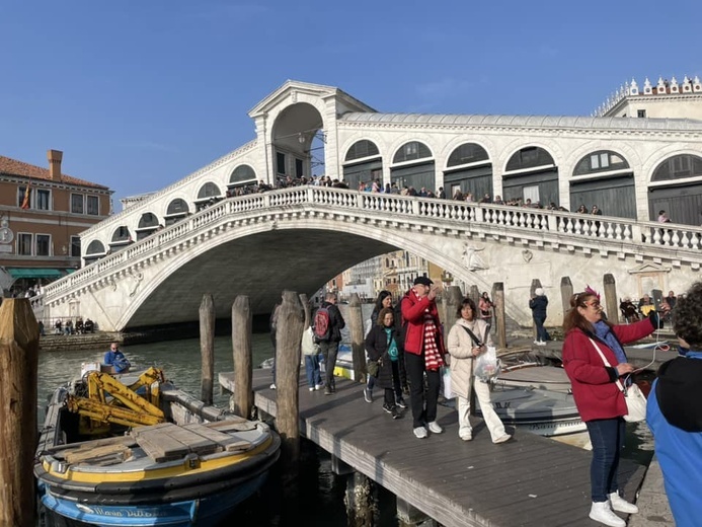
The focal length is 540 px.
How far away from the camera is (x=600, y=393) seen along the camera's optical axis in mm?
2953

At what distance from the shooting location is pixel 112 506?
4.25m

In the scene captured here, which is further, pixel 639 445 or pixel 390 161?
pixel 390 161

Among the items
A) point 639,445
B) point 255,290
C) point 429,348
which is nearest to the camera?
point 429,348

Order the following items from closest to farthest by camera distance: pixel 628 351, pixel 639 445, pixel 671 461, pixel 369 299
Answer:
pixel 671 461
pixel 639 445
pixel 628 351
pixel 369 299

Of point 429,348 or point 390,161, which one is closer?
point 429,348

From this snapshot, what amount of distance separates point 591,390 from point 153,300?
21304 millimetres

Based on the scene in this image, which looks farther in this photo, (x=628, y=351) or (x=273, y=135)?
(x=273, y=135)

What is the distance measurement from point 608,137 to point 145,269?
1716 centimetres

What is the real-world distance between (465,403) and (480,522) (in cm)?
157

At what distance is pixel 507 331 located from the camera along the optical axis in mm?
14875

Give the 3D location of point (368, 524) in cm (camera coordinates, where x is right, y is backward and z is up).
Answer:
(16, -505, -246)

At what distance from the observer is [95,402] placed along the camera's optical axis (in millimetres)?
7027

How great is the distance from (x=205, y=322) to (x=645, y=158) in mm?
13457

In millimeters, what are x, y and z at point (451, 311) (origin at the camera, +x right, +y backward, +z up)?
(1507, -8062, -723)

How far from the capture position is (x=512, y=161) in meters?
17.9

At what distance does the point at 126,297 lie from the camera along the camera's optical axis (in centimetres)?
2159

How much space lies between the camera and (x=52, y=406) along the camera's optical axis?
289 inches

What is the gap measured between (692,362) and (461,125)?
18.2 m

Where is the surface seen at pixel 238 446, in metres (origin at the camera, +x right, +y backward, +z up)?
(-0.98, -4.70, -1.60)

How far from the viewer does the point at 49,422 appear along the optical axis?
669 centimetres

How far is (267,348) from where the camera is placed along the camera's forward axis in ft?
66.6

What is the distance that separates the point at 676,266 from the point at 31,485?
12809 mm
